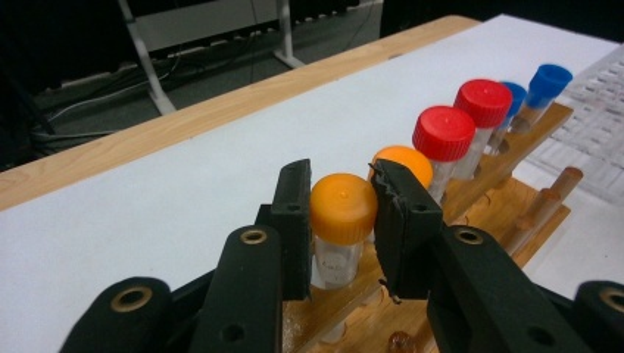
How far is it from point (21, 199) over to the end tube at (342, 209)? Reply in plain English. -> Estimated: 357 millimeters.
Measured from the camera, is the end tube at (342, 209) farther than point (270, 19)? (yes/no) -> no
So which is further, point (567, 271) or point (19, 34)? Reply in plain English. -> Point (19, 34) is farther.
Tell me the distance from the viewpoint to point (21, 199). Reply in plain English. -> Depth: 300 millimeters.
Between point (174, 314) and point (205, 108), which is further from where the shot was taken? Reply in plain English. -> My answer is point (205, 108).
